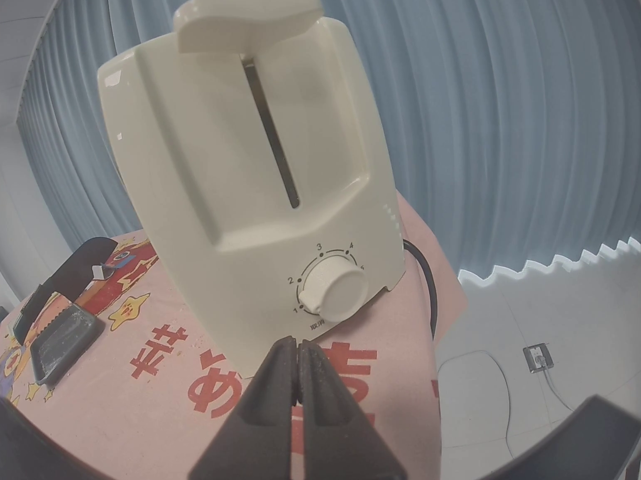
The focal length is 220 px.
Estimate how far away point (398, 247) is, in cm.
12.7
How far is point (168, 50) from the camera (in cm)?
5.4
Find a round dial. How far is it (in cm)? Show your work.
Position in the image: (332, 287)
Edges: (320, 318), (351, 260)
Size in pixels = sqrt((351 - 320)^2 + (318 - 260)^2) = 66 px
Real size ≈ 2.8 cm
Distance from the camera = focal length * real size / size in pixels = 220 * 2.8 / 66 = 9.3 cm
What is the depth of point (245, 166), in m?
0.078
